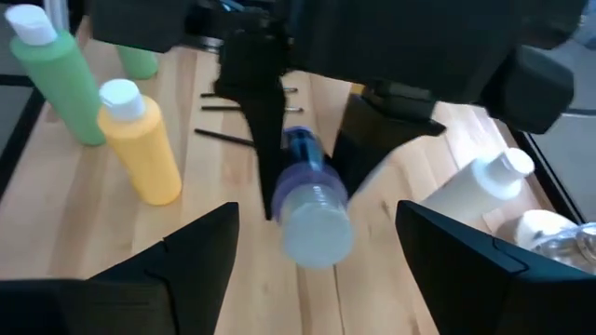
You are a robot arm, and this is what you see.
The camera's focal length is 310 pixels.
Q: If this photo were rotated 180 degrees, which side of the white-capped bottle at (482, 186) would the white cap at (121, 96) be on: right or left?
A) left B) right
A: B
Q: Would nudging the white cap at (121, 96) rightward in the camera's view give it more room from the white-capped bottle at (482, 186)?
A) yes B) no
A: B
